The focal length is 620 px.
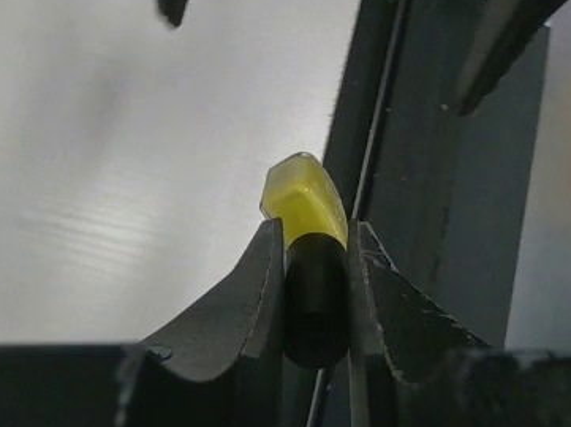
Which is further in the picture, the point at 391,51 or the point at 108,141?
the point at 391,51

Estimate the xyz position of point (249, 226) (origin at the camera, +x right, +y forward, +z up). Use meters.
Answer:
(-0.022, 0.393, -0.008)

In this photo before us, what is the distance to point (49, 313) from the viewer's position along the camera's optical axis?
1.149 ft

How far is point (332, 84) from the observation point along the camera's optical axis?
1.387ft

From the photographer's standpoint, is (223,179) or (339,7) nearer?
(223,179)

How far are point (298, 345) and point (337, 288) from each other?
1.4cm

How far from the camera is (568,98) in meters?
0.495

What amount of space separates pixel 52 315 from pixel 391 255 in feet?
0.701

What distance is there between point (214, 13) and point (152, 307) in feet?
0.617

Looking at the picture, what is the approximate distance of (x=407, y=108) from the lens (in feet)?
1.447

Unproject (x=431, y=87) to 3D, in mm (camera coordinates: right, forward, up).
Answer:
(108, 450, 93)

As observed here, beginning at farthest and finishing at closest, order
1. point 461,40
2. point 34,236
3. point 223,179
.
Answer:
1. point 461,40
2. point 223,179
3. point 34,236

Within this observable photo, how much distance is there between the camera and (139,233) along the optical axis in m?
0.370

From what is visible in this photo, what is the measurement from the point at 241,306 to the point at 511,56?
0.108m

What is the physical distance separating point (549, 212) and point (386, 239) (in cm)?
14.8

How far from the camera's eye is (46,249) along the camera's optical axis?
13.89 inches

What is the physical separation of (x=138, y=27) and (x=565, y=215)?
13.73 inches

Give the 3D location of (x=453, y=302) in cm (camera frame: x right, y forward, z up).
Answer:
(11.9, 43.7, -6.3)

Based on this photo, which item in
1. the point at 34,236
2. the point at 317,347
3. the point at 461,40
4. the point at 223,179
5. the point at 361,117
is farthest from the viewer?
the point at 461,40

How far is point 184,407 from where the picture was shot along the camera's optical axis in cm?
4.8

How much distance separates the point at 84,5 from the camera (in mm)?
370

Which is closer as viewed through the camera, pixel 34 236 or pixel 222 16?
pixel 34 236

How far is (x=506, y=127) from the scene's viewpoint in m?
0.469
